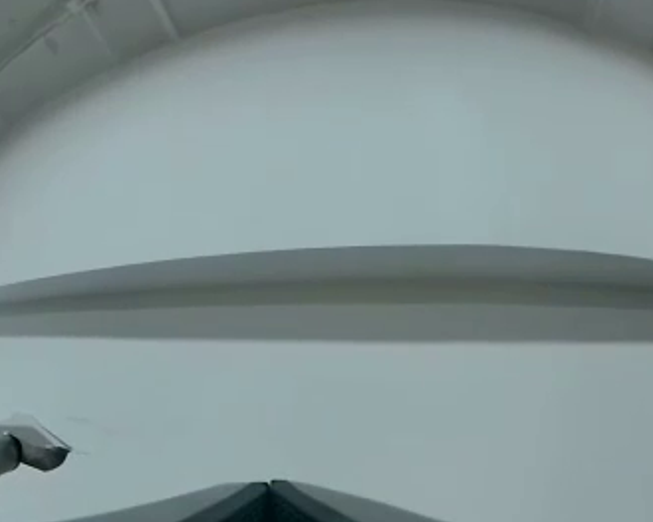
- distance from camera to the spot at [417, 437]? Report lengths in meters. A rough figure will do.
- 0.56 meters.
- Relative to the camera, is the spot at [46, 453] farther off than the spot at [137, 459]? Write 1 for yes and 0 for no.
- 0
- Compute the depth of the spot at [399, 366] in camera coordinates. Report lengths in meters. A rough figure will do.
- 0.64 meters.
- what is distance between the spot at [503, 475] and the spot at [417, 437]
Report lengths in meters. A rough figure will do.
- 0.21 meters.
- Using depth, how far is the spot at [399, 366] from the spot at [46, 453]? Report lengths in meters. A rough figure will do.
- 0.65 meters.
